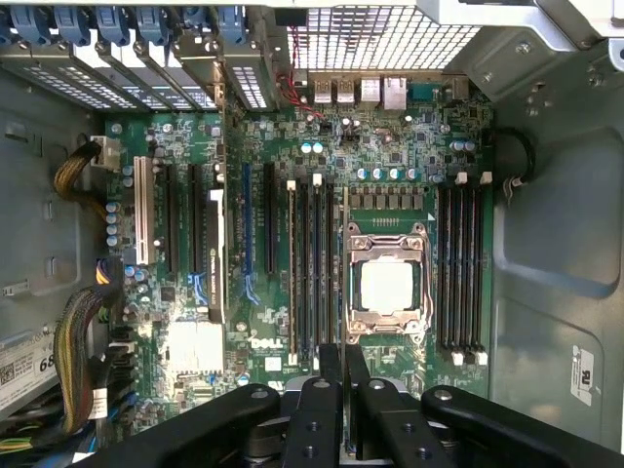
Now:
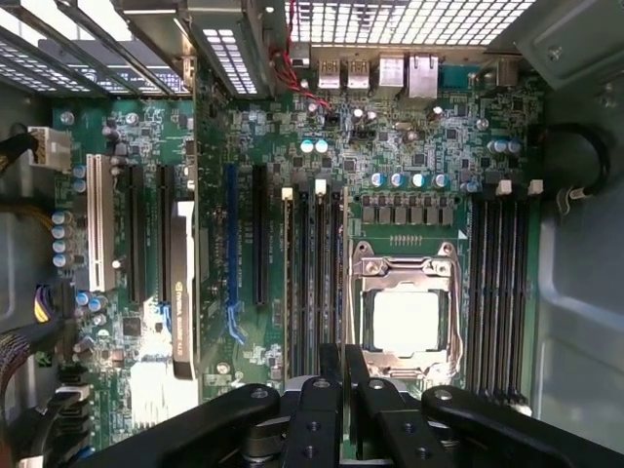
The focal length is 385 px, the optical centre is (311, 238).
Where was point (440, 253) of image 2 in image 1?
[413, 231]
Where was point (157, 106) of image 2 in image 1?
[187, 118]
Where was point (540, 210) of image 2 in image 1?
[493, 196]
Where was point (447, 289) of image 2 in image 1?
[419, 260]
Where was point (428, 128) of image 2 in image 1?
[402, 132]
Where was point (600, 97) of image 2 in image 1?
[527, 107]
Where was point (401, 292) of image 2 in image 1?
[382, 263]
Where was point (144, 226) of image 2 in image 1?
[178, 213]
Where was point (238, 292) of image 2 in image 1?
[252, 265]
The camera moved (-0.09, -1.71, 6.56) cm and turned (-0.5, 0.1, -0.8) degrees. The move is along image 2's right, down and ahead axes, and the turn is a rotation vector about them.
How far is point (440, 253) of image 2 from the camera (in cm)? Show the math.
Same point in image 1: (413, 231)
Lens distortion: small
Corrected for the turn = (413, 231) rotated by (0.5, -0.1, 0.8) degrees = (412, 229)
Shift in x = 412 - 440 = -28 px
Pixels from centre = 412 - 311 = 101 px
Depth = (focal length * move right - pixels from centre * move ahead) / shift = (385 * (-0.09) - 101 * 6.56) / (-28) = (-34.65 - 662.56) / (-28) = -697.21 / (-28) = 24.9 cm
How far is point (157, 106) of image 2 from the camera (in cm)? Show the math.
Same point in image 1: (187, 118)
Lens distortion: small
Corrected for the turn = (187, 118) rotated by (0.5, -0.1, 0.8) degrees = (188, 113)
Shift in x = 188 - 157 = 31 px
Pixels from centre = 188 - 311 = -123 px
Depth = (focal length * move right - pixels from centre * move ahead) / shift = (385 * (-0.09) - (-123) * 6.56) / 31 = (-34.65 - (-806.88)) / 31 = 772.23 / 31 = 24.9 cm
